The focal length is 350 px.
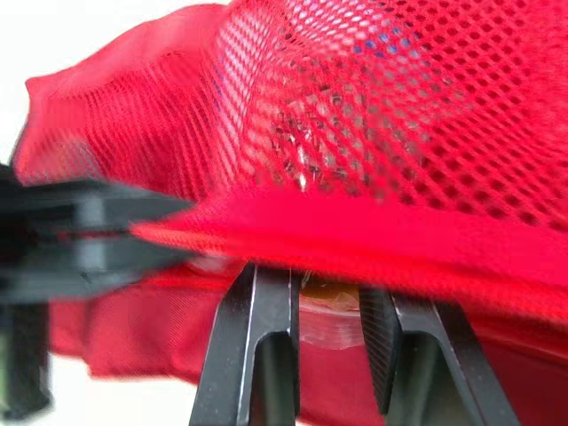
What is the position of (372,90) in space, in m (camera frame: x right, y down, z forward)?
(0.023, -0.034, 0.095)

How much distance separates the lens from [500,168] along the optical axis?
80mm

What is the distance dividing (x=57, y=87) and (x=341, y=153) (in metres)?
0.189

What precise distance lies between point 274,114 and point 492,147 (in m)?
0.059

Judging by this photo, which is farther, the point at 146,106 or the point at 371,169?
the point at 146,106

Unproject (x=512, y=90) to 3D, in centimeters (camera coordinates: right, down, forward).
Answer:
(6.7, -3.6, 10.2)

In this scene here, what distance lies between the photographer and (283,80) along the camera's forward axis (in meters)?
0.104

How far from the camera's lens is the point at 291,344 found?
61 mm

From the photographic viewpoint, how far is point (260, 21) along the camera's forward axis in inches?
5.12

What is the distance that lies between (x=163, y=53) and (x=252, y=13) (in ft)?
0.182

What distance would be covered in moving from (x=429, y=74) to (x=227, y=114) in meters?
0.067

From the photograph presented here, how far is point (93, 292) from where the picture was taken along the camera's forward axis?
4.04 inches

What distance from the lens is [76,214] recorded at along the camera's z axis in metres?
0.103

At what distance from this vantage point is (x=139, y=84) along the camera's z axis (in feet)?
0.534

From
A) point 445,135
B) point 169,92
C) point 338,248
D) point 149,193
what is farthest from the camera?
point 169,92

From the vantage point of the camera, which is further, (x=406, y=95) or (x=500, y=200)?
(x=406, y=95)

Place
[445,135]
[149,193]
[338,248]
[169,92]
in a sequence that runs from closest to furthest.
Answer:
[338,248] < [445,135] < [149,193] < [169,92]

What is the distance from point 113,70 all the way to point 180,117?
0.063m

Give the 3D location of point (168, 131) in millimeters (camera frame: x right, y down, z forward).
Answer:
(-52, -35, 150)

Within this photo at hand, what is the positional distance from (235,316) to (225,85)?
0.095 meters

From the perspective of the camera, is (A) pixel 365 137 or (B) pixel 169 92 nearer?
(A) pixel 365 137

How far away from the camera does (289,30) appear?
11.7 cm

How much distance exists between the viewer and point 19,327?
0.104m
